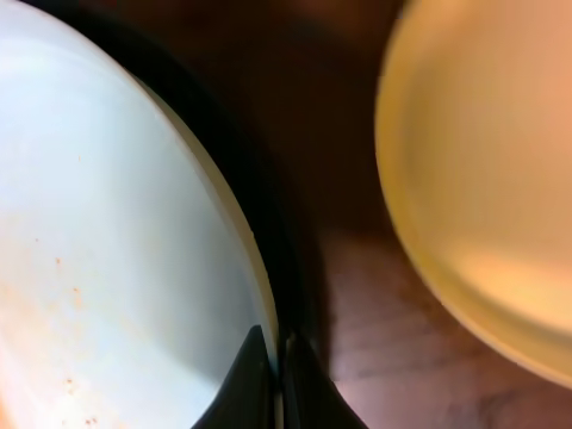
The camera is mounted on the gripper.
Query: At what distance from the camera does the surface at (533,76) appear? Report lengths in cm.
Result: 15.3
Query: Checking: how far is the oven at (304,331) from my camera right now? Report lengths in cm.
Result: Oven not found.
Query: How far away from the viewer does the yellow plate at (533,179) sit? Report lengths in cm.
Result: 15.3
